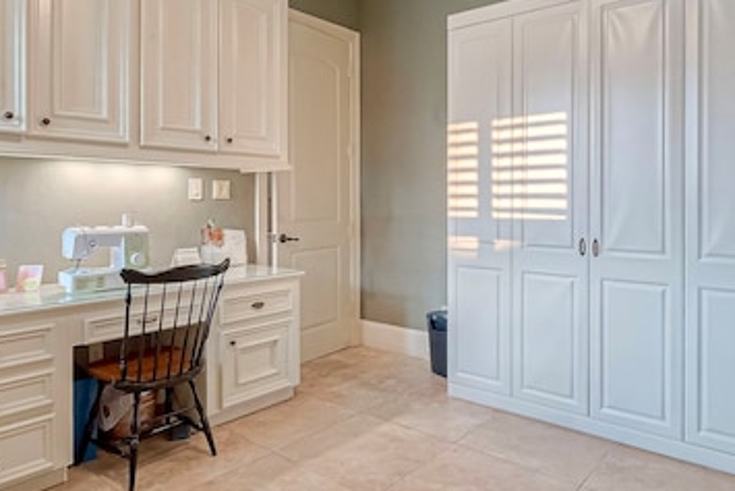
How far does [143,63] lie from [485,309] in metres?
2.26

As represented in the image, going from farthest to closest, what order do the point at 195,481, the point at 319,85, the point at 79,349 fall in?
1. the point at 319,85
2. the point at 79,349
3. the point at 195,481

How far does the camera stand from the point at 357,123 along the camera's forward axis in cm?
430

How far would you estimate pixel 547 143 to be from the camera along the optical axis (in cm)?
278

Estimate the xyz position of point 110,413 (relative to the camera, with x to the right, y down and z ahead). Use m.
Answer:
(-1.20, 0.78, 2.58)

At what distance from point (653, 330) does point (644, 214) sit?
1.82 ft

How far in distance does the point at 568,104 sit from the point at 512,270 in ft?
3.10

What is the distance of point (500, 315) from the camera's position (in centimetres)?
305

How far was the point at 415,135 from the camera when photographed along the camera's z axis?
3979mm

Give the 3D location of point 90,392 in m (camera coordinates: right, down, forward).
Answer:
(-1.31, 0.69, 2.61)

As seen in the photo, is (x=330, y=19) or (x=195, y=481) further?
(x=330, y=19)

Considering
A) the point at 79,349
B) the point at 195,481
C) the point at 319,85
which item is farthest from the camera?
the point at 319,85

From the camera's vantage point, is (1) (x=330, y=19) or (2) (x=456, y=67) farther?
(1) (x=330, y=19)

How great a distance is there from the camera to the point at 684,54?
7.60ft

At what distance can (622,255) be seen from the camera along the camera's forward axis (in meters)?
2.56

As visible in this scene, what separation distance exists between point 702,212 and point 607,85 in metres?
0.76

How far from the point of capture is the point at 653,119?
2429 mm

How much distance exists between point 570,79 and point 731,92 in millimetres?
730

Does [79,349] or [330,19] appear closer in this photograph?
[79,349]

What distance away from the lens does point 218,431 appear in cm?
284

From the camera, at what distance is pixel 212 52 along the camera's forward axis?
286 centimetres

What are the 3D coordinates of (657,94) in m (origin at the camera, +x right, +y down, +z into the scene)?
(1.37, -0.72, 2.41)

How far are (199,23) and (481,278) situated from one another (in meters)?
2.11
